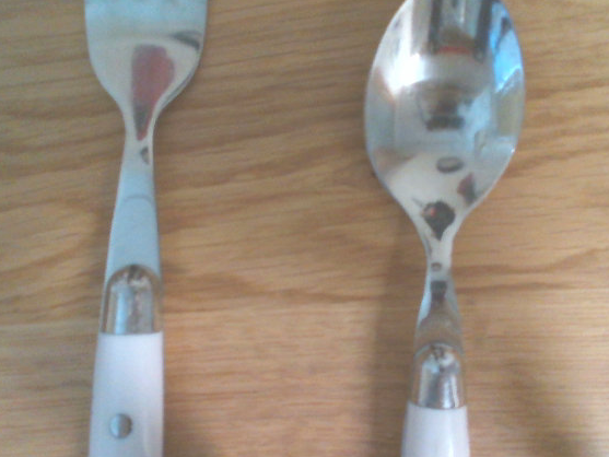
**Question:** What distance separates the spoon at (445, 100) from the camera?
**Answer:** Looks like 5.3 inches.

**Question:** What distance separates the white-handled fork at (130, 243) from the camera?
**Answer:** Looks like 5.5 inches.

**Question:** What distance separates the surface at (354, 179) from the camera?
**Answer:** Looks like 5.9 inches.

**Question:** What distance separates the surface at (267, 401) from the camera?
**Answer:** Looks like 5.9 inches.

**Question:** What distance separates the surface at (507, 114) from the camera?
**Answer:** Looks like 5.4 inches.

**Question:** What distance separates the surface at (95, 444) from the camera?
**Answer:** Looks like 5.4 inches.

